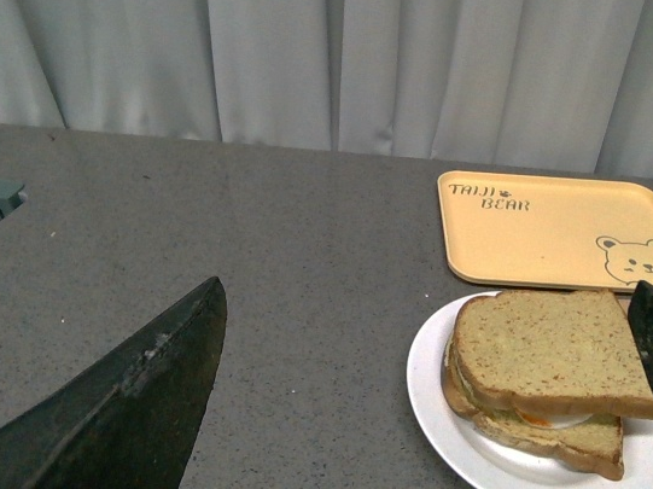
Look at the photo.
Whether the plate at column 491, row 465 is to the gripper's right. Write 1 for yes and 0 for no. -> 1
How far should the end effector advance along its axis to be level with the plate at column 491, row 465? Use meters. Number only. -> 0.115
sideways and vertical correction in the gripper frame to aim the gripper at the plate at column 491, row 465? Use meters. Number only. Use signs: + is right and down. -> 0.066, 0.249
